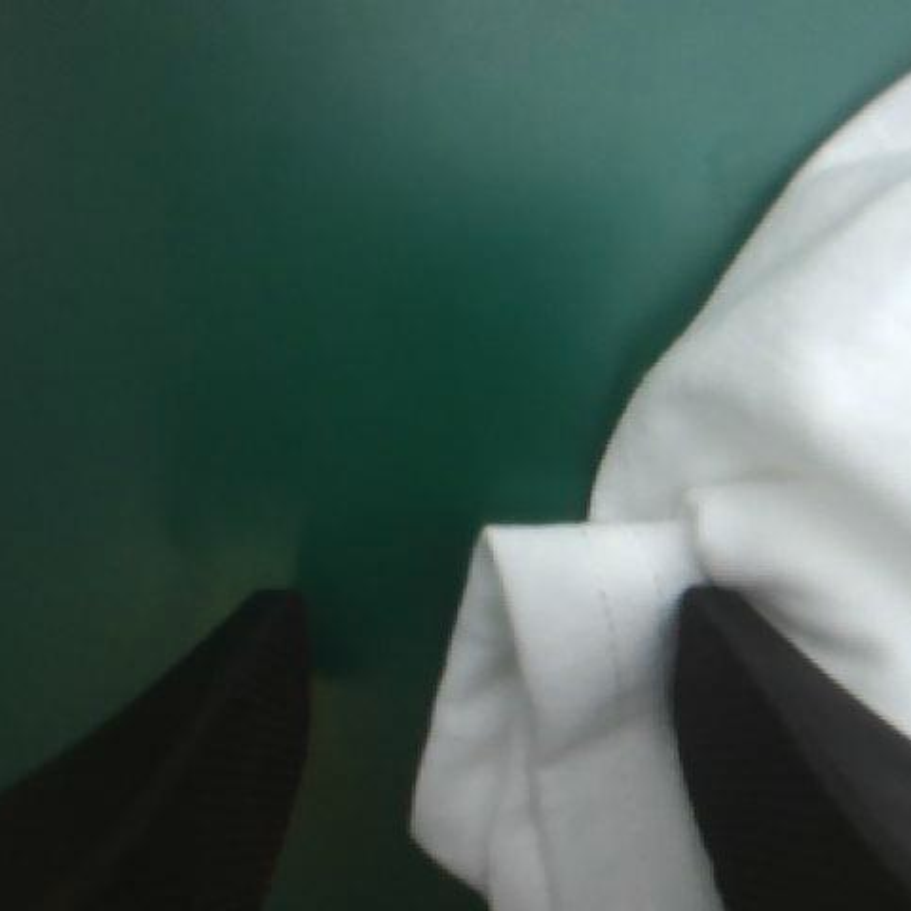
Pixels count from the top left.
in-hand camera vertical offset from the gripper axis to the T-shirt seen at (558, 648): Up 4 mm
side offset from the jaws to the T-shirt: Right 7 mm
